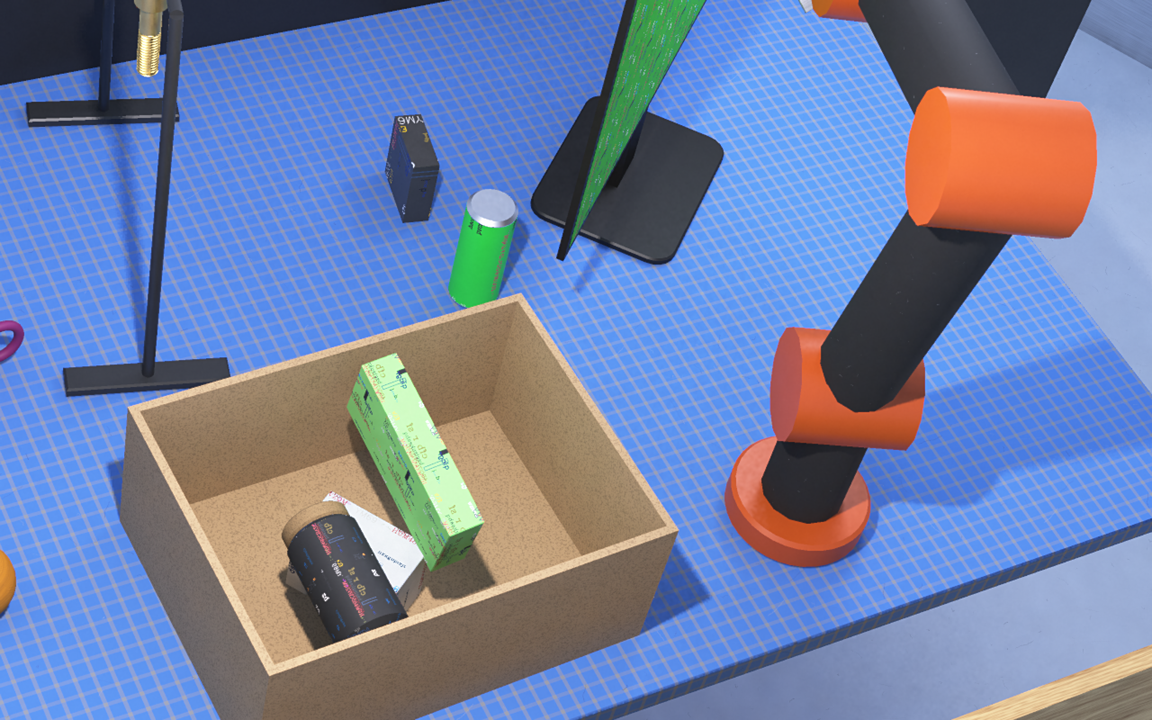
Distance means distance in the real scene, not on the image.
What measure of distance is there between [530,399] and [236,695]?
43.5cm

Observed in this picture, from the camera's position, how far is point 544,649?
2.10 metres

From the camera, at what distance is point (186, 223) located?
2.41m

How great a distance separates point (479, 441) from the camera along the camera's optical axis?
7.532 ft

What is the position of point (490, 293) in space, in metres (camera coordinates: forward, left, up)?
(2.396, 0.088, 0.069)

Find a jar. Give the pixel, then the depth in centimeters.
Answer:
[340,571], 199.8 centimeters

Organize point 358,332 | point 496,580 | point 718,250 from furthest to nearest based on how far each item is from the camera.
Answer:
point 718,250 > point 358,332 > point 496,580

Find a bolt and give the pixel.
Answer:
(149, 35)

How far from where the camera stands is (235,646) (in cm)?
194.1

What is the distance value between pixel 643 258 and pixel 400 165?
28.1 cm

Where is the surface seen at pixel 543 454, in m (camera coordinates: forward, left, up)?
(2.242, 0.032, -0.091)

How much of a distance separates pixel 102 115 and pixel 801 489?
2.818 ft

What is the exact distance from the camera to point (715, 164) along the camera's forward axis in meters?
2.61

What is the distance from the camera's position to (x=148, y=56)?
80.88 inches

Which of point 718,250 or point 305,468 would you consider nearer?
point 305,468

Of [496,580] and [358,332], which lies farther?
[358,332]

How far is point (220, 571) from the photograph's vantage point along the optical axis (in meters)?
1.94

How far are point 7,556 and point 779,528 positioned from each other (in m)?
0.73

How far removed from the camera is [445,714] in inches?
82.21
